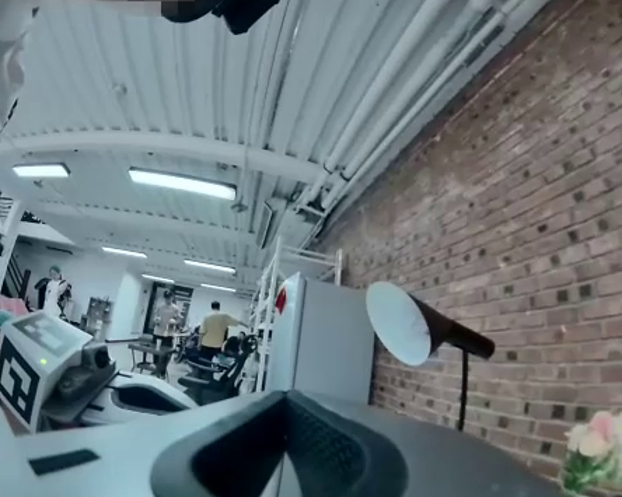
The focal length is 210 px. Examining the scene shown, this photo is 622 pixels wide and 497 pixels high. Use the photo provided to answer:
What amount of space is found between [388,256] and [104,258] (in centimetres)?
687.6

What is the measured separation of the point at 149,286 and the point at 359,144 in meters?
6.411

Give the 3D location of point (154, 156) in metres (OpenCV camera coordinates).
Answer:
(-1.760, -1.143, 2.021)

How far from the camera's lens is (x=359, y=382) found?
3.531ft

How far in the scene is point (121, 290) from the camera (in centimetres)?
432.8

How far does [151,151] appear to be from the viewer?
1757 millimetres

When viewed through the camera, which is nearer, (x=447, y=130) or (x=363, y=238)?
(x=447, y=130)

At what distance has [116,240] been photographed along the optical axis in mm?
3982

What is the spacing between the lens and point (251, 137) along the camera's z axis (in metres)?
1.902

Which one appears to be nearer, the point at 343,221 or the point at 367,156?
the point at 367,156

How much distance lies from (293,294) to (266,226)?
5.894 feet

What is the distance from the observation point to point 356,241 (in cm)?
190.6

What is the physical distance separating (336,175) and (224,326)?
10.901 feet

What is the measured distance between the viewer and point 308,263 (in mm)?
1933

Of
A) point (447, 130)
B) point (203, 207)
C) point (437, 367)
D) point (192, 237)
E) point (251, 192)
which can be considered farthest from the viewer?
point (192, 237)

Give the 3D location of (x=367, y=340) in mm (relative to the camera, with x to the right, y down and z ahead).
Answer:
(353, 549, 1183)

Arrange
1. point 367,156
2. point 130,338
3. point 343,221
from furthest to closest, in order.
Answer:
point 130,338, point 343,221, point 367,156

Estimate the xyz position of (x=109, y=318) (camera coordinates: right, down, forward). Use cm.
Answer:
(-533.0, 168.4, 395.0)

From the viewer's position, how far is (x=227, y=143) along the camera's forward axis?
1.925m

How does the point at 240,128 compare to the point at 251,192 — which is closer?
the point at 240,128

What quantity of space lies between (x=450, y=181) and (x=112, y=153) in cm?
331.3

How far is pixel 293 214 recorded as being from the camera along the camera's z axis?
2.508 metres

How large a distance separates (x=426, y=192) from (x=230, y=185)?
5.631 ft
